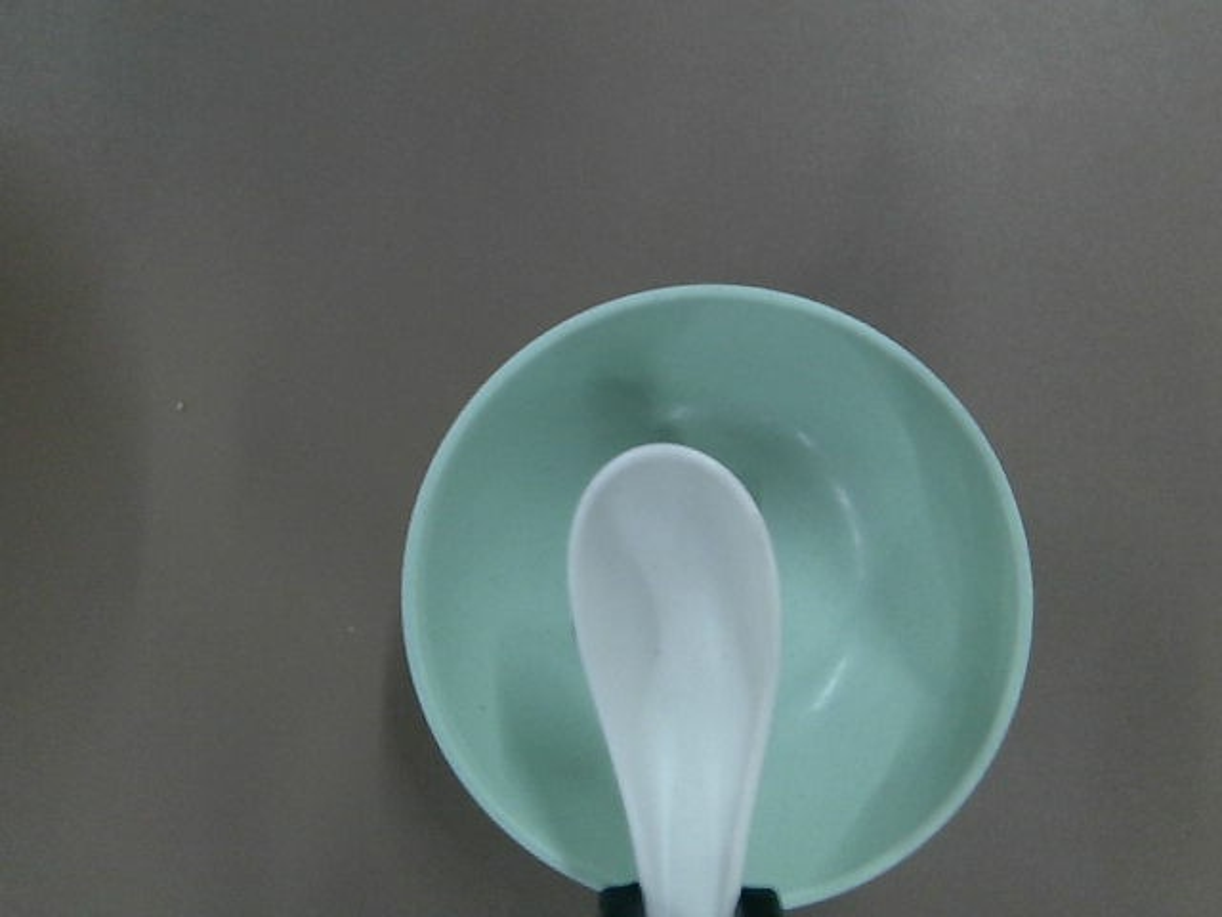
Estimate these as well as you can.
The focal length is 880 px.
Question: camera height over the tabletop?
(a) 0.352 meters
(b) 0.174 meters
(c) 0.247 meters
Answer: c

